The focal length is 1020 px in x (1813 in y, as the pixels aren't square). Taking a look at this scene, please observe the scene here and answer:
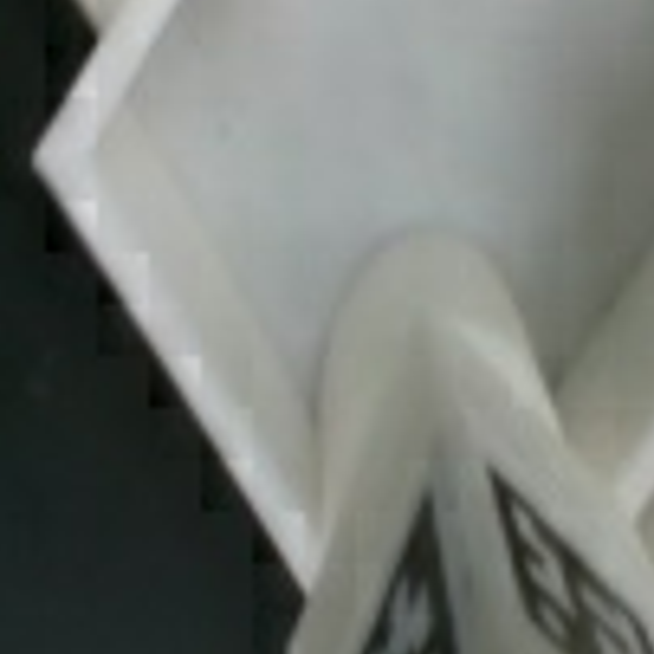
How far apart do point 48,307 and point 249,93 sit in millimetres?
35

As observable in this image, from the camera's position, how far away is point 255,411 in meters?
0.134

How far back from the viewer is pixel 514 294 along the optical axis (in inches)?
6.07

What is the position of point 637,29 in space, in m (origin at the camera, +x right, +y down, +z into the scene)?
(0.046, -0.025, 0.148)

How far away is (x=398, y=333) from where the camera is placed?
0.437ft

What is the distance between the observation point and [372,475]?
0.390 ft

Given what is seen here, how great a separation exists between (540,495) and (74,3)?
7.9 cm

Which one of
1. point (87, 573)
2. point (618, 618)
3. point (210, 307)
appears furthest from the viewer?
point (87, 573)

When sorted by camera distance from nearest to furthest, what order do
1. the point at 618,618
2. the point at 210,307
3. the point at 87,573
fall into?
the point at 618,618 < the point at 210,307 < the point at 87,573

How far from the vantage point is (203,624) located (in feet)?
0.539

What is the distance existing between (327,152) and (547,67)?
0.109 feet

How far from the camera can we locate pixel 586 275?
154 millimetres

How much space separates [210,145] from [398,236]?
0.093ft

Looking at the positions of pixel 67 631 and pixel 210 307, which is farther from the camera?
pixel 67 631

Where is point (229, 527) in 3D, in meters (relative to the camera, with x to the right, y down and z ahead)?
(-0.015, 0.018, 0.161)

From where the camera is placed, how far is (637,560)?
4.53 inches

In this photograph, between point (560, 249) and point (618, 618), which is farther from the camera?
point (560, 249)

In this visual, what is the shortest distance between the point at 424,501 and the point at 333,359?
2.00 inches

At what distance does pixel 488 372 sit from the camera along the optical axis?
11.9cm

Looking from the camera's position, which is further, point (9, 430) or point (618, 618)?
point (9, 430)

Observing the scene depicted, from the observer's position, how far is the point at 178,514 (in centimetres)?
16.1

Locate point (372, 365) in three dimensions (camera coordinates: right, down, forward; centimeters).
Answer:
(0.6, 0.3, 13.6)

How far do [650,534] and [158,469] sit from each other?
0.243ft
